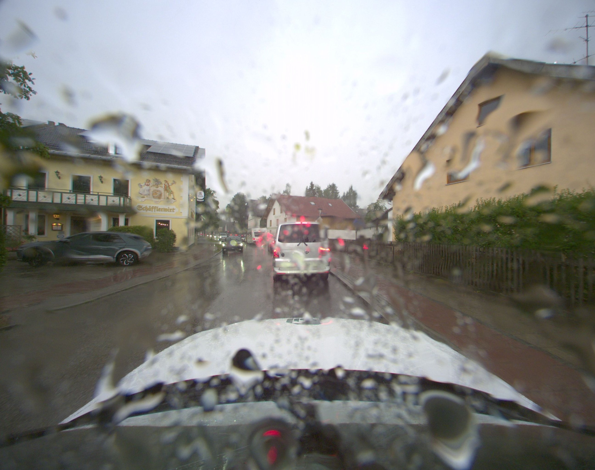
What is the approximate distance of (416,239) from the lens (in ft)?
26.6

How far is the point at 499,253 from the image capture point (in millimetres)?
4889

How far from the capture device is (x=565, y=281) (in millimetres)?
3958

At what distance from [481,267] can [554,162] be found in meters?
5.77

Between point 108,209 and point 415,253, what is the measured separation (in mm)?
19099

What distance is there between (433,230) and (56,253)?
49.6 ft

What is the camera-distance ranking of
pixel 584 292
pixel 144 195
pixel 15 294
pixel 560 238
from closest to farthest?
pixel 584 292 < pixel 560 238 < pixel 15 294 < pixel 144 195

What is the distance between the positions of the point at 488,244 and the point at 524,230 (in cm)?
83

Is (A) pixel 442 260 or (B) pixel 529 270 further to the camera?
(A) pixel 442 260

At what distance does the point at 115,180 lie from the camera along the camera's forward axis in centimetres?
1687

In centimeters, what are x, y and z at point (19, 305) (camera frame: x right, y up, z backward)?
(-631, -158, -498)

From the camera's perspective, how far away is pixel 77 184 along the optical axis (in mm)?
15912

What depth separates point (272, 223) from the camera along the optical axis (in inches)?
1827

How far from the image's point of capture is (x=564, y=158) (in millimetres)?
7405

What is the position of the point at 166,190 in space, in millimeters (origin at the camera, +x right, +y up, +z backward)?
(-10970, 3416, -18008)

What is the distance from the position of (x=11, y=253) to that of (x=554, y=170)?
1854cm

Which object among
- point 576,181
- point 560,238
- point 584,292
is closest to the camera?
point 584,292

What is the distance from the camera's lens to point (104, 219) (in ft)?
50.9

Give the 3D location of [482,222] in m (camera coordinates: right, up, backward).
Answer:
(4.39, 0.28, -5.39)

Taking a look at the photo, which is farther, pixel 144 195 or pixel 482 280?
pixel 144 195

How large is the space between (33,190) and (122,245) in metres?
9.50

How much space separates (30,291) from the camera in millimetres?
6056

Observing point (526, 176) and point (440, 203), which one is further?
point (440, 203)
